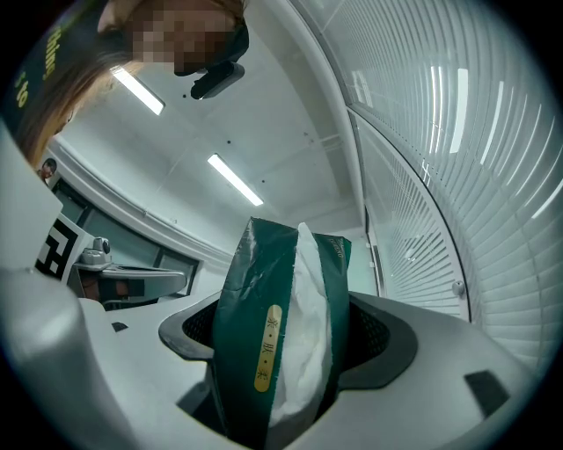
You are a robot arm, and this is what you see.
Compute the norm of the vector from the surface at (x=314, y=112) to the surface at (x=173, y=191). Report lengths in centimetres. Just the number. 301.8
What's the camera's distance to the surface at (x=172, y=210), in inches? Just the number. 88.8
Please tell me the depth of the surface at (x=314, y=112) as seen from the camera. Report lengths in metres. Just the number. 1.662
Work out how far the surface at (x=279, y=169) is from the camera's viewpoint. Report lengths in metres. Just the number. 2.571
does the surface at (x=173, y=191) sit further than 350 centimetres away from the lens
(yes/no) no
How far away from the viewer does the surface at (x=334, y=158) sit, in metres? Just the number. 2.296
